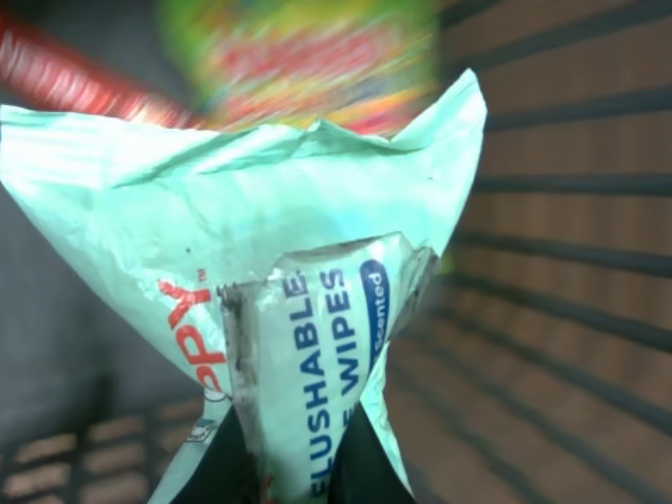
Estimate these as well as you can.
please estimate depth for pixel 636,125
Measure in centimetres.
~21.5 centimetres
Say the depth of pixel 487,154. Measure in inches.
~11.3 inches
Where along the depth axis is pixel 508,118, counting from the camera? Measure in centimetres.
~27.0 centimetres
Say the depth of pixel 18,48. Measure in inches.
~8.0 inches
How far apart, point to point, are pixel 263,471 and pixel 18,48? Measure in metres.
~0.235 metres
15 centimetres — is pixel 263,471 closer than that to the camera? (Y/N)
Y
